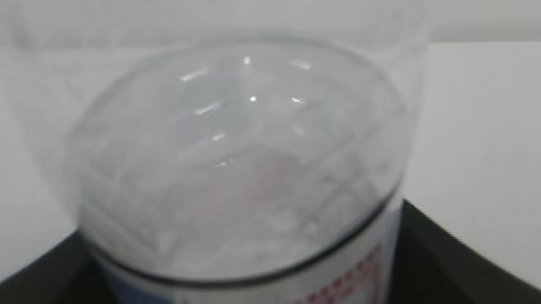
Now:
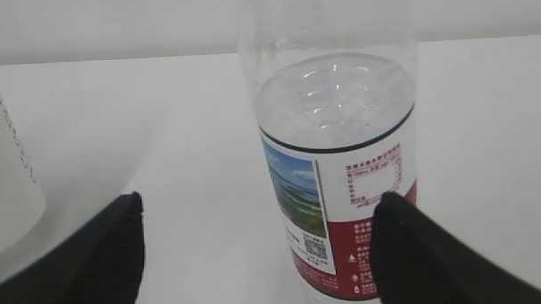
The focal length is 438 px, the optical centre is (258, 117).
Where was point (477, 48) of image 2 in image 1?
[430, 60]
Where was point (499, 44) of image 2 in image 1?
[456, 55]
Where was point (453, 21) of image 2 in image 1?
[401, 23]
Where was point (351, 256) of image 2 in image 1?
out of view
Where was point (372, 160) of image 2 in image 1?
moved
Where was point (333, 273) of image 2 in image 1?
out of view
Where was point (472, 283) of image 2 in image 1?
on the gripper
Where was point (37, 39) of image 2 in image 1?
out of view
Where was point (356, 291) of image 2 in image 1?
out of view
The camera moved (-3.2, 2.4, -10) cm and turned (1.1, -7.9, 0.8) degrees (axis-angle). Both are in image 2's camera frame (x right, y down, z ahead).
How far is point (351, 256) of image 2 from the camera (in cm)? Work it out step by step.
In image 1: out of view, so can't triangulate
Depth by eye ≈ 17.4 cm
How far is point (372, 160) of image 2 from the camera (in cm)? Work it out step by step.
In image 1: it moved, so can't triangulate
Depth by eye ≈ 14.9 cm
